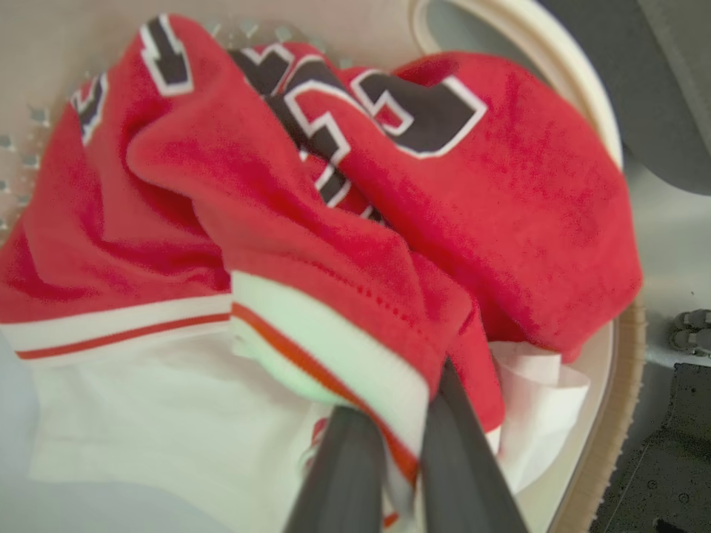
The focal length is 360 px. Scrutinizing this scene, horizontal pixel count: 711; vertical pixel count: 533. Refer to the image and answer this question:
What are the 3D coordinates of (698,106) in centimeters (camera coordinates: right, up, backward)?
(24.5, 11.7, -22.9)

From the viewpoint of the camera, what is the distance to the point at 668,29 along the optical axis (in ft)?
0.69

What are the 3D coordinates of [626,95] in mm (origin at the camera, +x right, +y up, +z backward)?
(214, 137, -263)

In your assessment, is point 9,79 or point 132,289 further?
point 132,289

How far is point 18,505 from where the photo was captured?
0.499 feet

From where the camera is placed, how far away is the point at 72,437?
0.16 metres

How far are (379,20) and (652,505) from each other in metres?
0.38

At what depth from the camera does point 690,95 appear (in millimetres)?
228

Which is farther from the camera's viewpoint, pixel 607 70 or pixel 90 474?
pixel 607 70

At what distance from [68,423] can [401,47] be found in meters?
0.20

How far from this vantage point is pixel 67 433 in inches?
6.35

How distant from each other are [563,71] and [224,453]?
0.689ft

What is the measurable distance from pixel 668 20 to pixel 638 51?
0.088 ft

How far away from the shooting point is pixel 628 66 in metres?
0.25

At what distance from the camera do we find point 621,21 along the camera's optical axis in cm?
22.9

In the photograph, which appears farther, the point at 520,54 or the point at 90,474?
the point at 90,474

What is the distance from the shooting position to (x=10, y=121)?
114 millimetres

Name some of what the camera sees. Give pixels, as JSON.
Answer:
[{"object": "basket", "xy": [596, 118]}, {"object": "jersey", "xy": [378, 223]}]
